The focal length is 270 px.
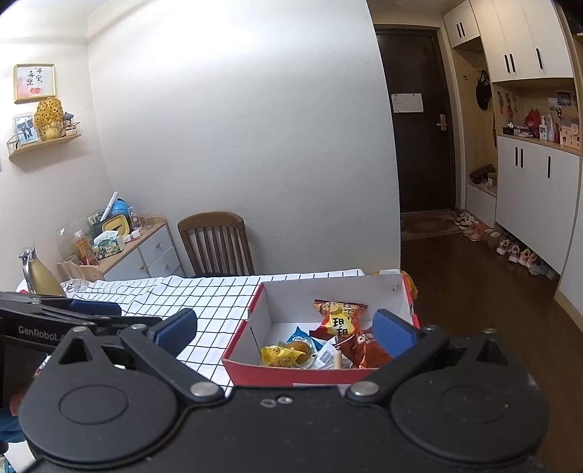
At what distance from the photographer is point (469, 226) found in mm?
2246

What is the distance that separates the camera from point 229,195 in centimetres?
139.1

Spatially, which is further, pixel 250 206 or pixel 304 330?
pixel 250 206

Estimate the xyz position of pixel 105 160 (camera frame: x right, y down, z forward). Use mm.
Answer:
(-1143, -553, 1371)

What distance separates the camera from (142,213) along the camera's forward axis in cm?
149.9

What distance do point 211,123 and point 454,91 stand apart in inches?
99.80

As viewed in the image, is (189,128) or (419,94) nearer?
(189,128)

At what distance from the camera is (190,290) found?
2.524 ft

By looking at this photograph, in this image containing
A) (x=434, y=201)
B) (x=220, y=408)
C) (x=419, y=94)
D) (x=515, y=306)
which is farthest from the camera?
(x=434, y=201)

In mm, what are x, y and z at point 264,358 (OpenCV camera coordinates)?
(-32, 163, 374)

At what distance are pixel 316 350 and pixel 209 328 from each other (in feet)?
0.926

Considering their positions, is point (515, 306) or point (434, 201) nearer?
point (515, 306)

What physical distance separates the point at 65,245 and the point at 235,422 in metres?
1.373

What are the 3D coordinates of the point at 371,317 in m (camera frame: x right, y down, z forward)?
(0.173, 0.142, 0.520)

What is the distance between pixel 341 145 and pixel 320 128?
5.01 inches

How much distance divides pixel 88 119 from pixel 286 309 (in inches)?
65.03

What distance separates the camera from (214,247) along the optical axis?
1.506 m

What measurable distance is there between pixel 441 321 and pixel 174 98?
1.970 metres

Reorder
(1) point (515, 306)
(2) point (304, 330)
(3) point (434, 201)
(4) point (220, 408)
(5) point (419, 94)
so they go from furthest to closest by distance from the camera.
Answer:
(3) point (434, 201) → (5) point (419, 94) → (1) point (515, 306) → (2) point (304, 330) → (4) point (220, 408)

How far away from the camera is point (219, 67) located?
1.107 metres

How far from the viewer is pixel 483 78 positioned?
6.023ft

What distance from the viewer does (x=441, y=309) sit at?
149.2 centimetres

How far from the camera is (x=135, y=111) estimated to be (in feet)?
4.042
